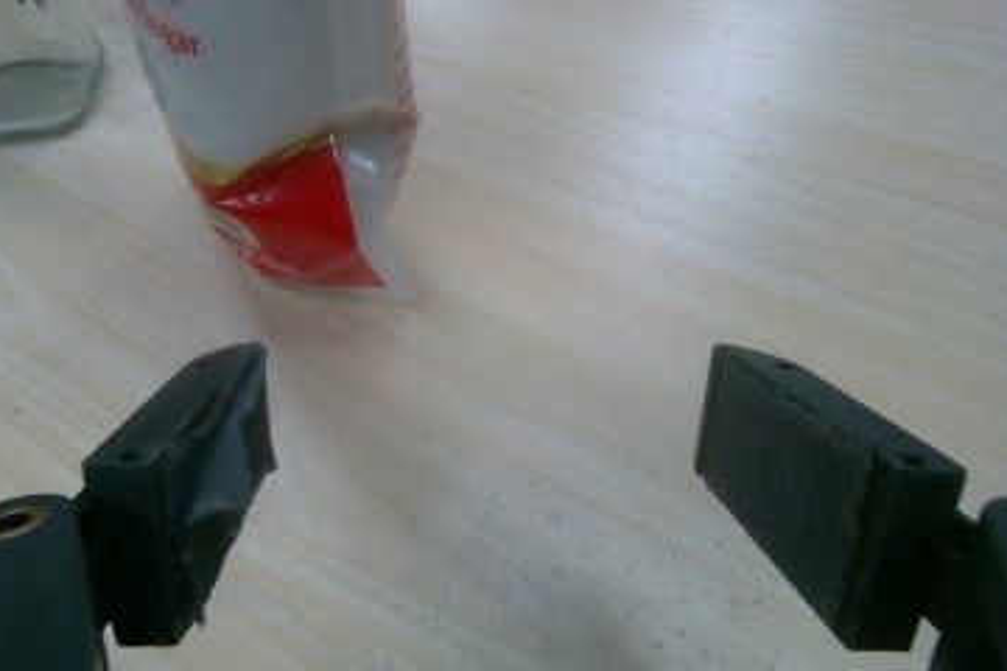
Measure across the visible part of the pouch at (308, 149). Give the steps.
Real size ≈ 5.5 cm
Edge pixels: (177, 149), (409, 149)
Size in pixels = 409 − 177 = 232 px
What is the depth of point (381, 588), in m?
0.138
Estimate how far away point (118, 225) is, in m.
0.219
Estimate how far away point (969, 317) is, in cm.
17.7
